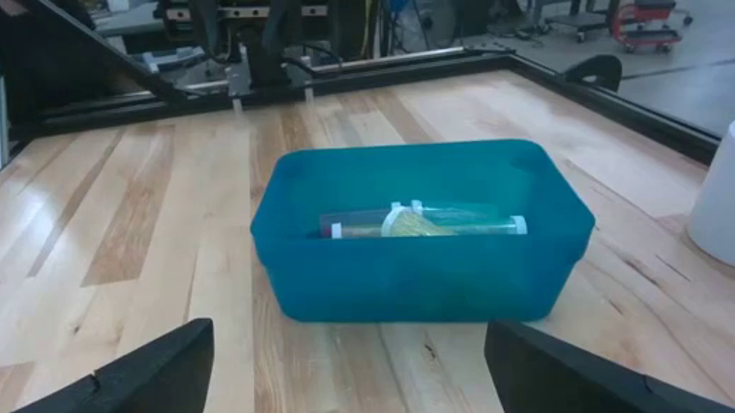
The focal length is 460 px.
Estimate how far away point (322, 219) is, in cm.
35.5
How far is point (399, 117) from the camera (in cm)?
57.1
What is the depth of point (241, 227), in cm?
39.9
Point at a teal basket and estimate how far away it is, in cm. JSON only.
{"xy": [483, 276], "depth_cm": 24.9}
